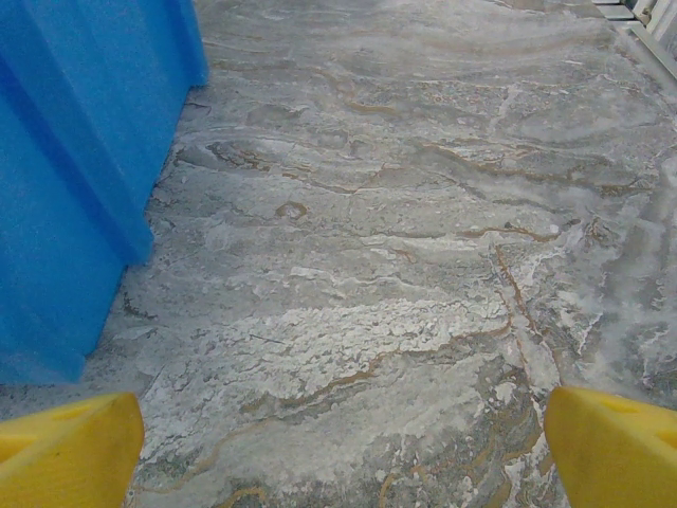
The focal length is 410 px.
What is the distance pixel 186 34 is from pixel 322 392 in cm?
20.6

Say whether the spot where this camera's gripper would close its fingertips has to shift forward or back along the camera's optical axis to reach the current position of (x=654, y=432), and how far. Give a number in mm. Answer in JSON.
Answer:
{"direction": "back", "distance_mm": 24}

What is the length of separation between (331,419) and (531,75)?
0.251 meters

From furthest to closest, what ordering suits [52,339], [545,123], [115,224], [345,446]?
1. [545,123]
2. [115,224]
3. [345,446]
4. [52,339]

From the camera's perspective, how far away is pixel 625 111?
245mm

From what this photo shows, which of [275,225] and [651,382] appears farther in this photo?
[275,225]

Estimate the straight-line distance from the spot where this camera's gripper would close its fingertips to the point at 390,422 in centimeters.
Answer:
5.6

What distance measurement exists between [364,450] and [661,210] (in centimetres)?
18.3

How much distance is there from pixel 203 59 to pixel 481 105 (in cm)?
17.2

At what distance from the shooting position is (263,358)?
6.14 inches

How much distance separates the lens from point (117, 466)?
85mm

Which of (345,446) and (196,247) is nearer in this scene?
(345,446)

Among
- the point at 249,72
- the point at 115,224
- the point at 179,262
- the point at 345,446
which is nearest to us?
the point at 345,446

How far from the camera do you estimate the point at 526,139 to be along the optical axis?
23.0 cm

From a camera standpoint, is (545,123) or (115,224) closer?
(115,224)

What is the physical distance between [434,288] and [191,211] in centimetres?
12.0

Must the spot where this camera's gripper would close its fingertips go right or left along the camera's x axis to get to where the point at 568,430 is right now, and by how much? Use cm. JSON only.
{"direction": "right", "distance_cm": 4.7}

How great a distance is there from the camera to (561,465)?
8.9 cm

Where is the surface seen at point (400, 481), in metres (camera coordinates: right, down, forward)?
(0.019, 0.072, 0.131)

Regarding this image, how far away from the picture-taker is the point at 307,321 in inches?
6.49

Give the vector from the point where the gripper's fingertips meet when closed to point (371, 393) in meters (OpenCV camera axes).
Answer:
(0.010, 0.014, 0.055)

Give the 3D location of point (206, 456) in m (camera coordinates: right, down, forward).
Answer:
(-0.044, 0.067, 0.136)

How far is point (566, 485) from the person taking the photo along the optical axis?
0.088 meters

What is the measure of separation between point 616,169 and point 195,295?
219mm

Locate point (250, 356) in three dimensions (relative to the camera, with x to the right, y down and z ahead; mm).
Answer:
(-34, 38, 156)

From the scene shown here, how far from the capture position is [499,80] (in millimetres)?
265

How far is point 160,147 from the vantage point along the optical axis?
21.0 cm
